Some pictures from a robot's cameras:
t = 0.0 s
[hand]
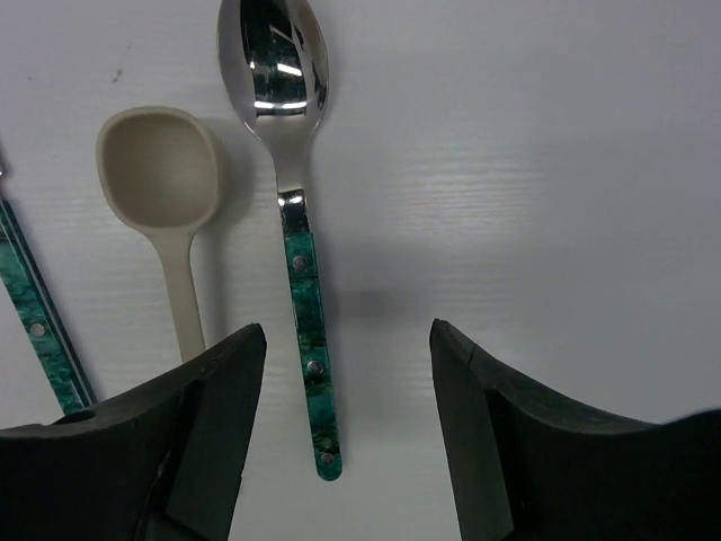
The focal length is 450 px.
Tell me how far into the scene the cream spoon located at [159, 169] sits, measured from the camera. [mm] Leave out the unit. 174
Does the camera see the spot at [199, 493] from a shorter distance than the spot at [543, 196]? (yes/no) yes
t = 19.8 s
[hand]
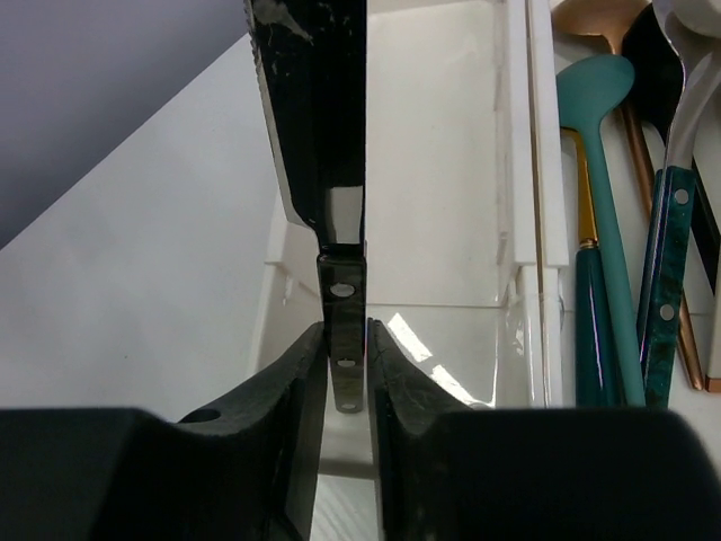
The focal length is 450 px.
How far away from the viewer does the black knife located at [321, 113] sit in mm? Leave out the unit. 73
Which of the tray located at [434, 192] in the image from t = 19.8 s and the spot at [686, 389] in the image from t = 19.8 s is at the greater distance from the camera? tray located at [434, 192] in the image from t = 19.8 s
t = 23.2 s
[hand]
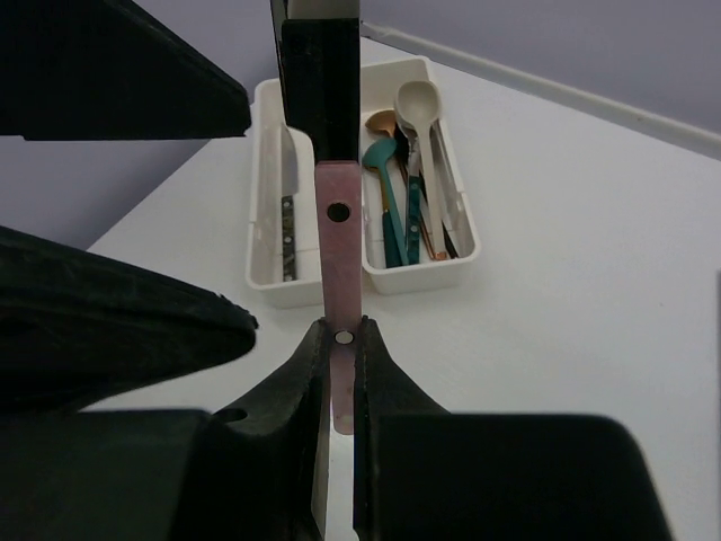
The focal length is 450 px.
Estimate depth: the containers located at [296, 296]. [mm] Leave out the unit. 392
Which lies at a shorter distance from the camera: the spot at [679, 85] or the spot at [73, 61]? spot at [73, 61]
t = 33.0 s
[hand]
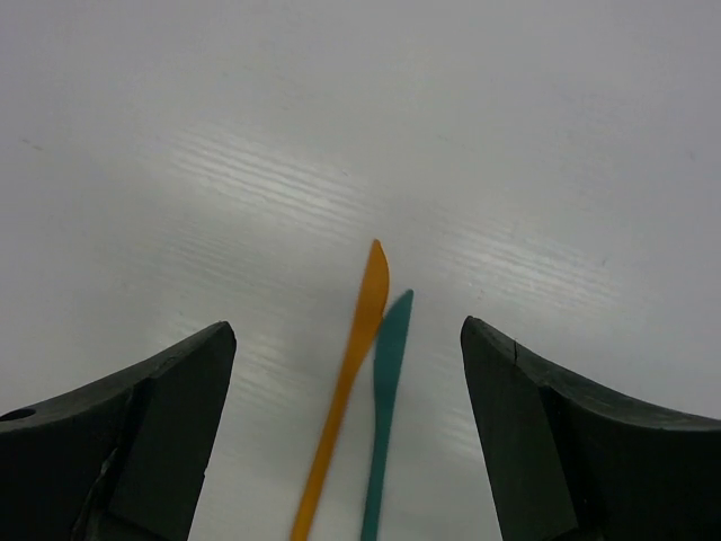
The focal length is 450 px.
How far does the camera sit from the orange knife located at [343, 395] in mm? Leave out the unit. 222
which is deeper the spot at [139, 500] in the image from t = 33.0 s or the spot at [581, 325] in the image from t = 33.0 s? spot at [581, 325] in the image from t = 33.0 s
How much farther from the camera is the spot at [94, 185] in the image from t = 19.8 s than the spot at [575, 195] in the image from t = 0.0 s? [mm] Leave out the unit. 95
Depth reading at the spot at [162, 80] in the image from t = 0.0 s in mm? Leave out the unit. 183
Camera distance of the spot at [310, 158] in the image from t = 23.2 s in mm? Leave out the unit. 512
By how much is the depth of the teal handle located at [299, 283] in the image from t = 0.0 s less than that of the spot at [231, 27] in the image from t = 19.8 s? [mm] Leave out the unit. 131
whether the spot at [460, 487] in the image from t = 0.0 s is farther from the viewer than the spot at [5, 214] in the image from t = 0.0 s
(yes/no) no
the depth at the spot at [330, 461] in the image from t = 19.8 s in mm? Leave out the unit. 194
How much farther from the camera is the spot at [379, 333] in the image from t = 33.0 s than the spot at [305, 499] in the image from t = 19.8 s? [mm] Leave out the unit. 132
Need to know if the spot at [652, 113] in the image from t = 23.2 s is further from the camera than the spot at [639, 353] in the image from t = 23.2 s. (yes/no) yes
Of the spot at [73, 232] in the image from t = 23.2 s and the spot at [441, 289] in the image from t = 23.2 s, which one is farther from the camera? spot at [73, 232] in the image from t = 23.2 s
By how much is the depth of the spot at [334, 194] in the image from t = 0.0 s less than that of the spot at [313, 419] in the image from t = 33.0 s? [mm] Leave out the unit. 31
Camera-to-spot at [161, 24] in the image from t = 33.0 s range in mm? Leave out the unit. 222
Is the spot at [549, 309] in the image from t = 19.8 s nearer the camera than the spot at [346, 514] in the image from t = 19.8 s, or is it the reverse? spot at [549, 309] in the image from t = 19.8 s
